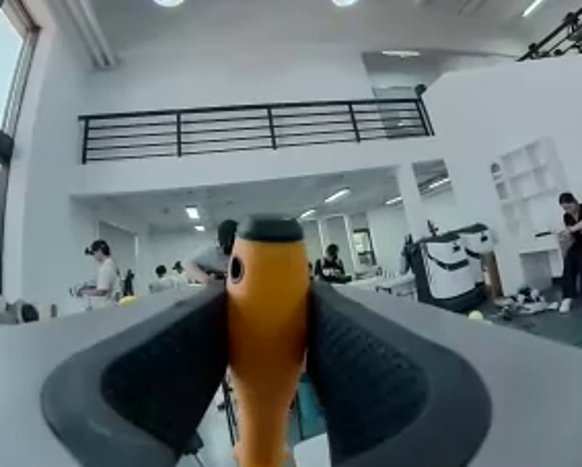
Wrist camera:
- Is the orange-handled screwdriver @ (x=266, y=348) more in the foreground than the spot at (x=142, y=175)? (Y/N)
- Y.
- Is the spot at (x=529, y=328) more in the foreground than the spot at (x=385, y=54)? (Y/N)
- Y.
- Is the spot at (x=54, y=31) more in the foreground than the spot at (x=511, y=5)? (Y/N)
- Y.
